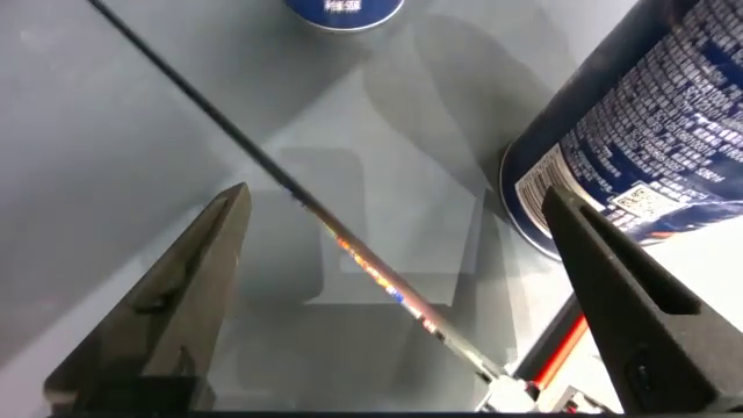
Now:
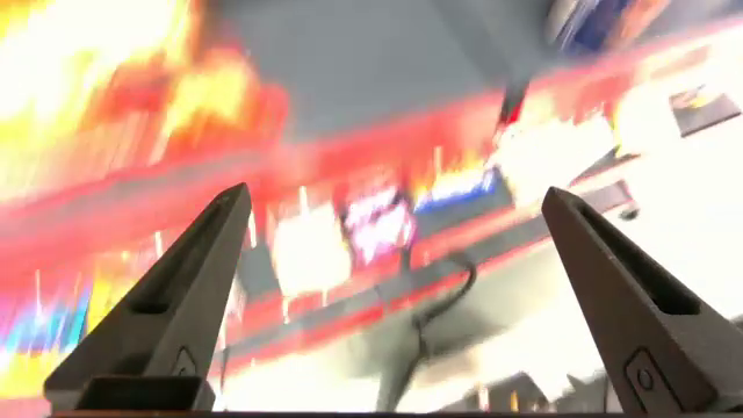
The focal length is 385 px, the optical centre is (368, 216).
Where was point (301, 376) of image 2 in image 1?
out of view
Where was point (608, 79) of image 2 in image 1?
hidden
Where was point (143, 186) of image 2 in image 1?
out of view
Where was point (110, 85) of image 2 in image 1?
out of view
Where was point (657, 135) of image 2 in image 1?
hidden
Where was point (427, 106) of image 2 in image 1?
out of view
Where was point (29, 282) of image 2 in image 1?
out of view
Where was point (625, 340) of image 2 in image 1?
on the gripper
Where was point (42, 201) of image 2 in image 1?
out of view
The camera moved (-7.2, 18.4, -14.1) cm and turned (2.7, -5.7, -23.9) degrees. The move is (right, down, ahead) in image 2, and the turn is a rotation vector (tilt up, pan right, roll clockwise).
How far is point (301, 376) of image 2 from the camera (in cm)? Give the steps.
Match in image 1: out of view, so can't triangulate
Depth by eye ≈ 108.3 cm
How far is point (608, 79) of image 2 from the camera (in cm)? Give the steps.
Match in image 1: hidden, so can't triangulate
Depth by eye ≈ 29.8 cm
